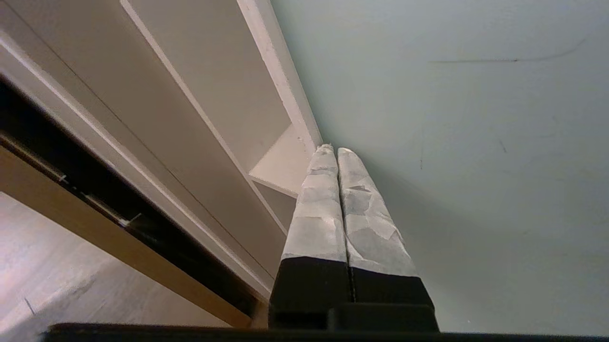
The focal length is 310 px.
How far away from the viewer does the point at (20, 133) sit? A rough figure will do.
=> 39 centimetres
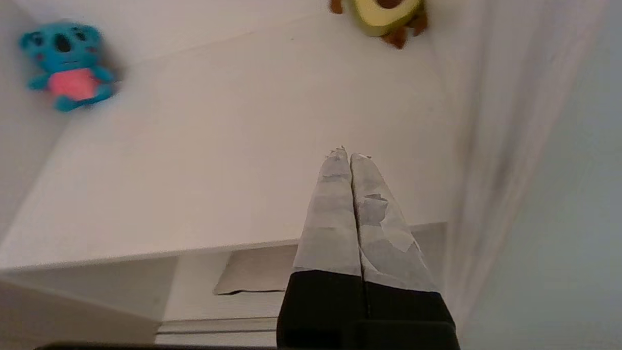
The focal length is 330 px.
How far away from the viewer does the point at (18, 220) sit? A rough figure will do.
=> 60 centimetres
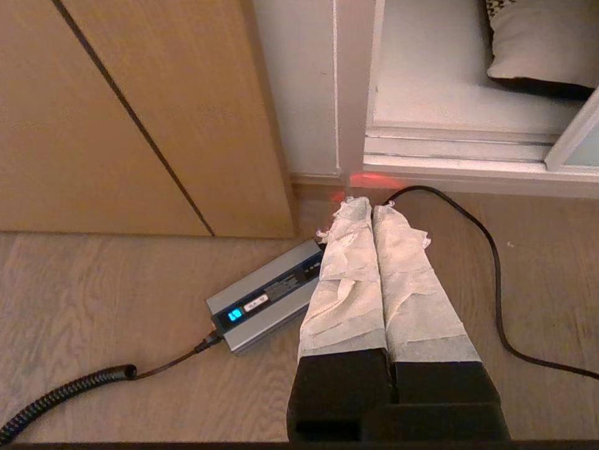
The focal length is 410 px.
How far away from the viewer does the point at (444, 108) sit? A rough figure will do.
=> 82 centimetres
